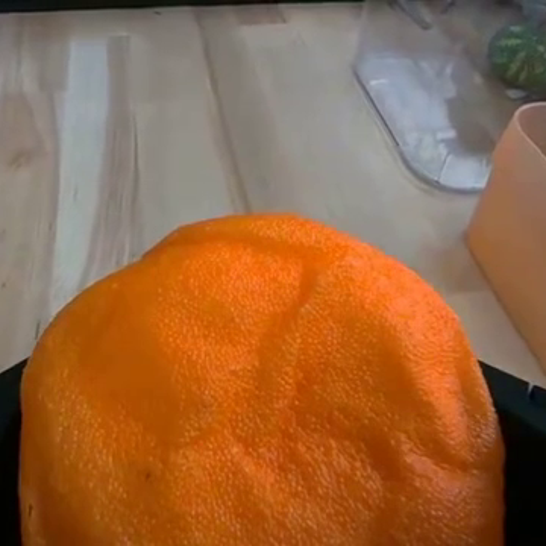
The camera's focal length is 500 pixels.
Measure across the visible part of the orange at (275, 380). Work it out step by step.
Real size: about 6.3 cm
Edge pixels: (23, 379), (483, 381)
Size in the image = sqrt((483 - 23)^2 + (381 - 379)^2) = 460 px
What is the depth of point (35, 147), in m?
0.289
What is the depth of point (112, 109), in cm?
31.4
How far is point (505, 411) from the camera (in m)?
0.068
